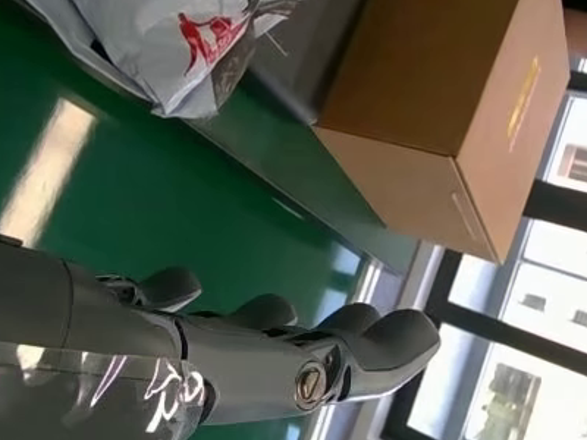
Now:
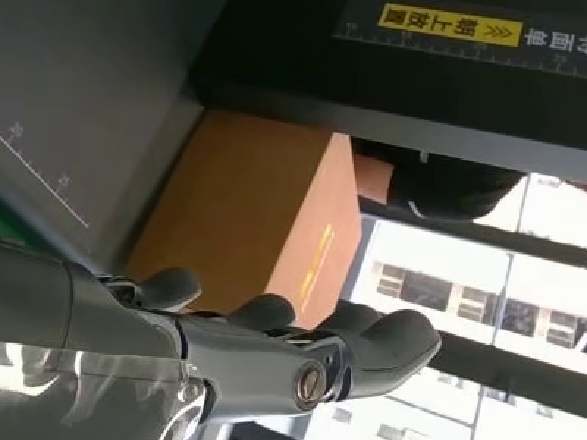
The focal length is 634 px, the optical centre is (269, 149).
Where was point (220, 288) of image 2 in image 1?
[423, 121]
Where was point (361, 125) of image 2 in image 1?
out of view
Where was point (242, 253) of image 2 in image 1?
[444, 84]
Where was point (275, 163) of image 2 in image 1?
out of view
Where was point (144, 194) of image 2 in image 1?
[337, 28]
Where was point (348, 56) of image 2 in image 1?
out of view
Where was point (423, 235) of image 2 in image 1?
out of view
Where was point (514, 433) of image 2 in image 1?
out of view
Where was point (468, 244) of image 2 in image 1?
out of view
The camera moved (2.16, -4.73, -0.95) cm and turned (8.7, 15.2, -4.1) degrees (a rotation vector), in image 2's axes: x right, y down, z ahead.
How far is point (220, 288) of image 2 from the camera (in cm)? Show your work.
Same point in image 1: (423, 121)
Lens distortion: small
Without the rotation = (423, 121) rotated by (-8.7, -15.2, 4.1) degrees = (250, 222)
Parallax in y = 222 - 288 = -66 px
Pixels from centre = 222 - 149 = 73 px
Depth = (focal length · move down - pixels from centre · move ahead) / parallax = (634 · (-4.73) - 73 · (-0.95)) / (-66) = (-2998.82 - (-69.35)) / (-66) = -2929.47 / (-66) = 44.4 cm
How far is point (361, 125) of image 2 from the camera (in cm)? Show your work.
Same point in image 1: out of view, so can't triangulate
Depth by eye ≈ 42.3 cm
